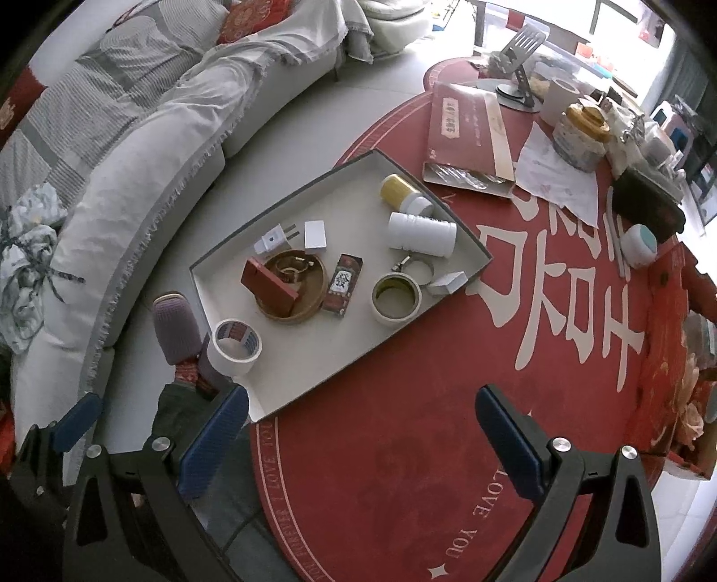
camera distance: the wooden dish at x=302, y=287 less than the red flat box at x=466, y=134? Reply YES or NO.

YES

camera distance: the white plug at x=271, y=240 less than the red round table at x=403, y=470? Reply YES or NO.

NO

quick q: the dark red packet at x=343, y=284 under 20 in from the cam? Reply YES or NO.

YES

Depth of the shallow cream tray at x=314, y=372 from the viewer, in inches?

10.7 in

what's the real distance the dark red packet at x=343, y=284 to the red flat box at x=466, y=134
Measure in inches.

11.7 in

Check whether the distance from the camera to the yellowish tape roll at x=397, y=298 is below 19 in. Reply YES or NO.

YES

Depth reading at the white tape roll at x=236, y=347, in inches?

11.4 in

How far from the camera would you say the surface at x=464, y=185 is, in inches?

12.0 in

